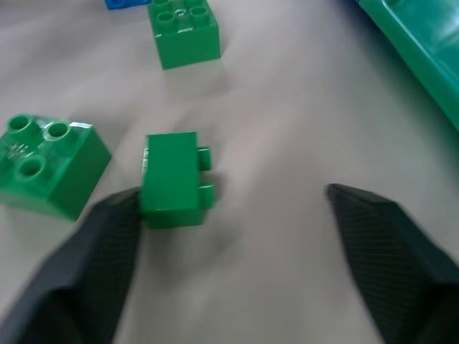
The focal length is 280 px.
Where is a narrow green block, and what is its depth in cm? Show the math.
Position in the image: (174, 196)
Opposite edges: (172, 133), (179, 226)
Size in the image = sqrt((179 - 172)**2 + (226 - 133)**2) = 93 px
Actual size ~ 3.4 cm
Depth = focal length * actual size / size in the image = 280 * 3.4 / 93 = 10.2 cm
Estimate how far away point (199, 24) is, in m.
0.135
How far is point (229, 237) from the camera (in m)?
0.100
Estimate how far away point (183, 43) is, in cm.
13.9
